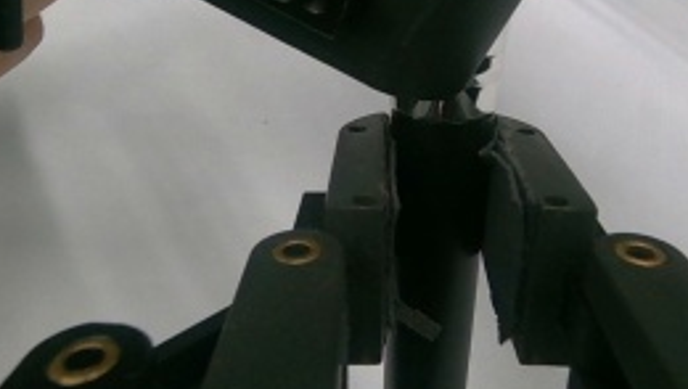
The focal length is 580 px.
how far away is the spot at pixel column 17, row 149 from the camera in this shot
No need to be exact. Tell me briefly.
The depth is 240 millimeters.
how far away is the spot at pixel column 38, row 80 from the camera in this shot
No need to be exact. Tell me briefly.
The depth is 256 millimeters.
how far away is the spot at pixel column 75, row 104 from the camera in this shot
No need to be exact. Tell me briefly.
The depth is 247 millimeters.
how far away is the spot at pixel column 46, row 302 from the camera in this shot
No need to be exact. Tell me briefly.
The depth is 206 millimeters.
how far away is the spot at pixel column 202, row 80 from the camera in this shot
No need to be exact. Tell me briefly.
The depth is 242 millimeters.
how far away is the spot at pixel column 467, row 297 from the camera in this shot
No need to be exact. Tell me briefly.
The depth is 98 millimeters.
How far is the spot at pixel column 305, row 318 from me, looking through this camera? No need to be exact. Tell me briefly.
It's 62 millimeters away.
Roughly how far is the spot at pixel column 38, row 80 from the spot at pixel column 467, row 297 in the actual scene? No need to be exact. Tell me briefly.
approx 230 millimeters
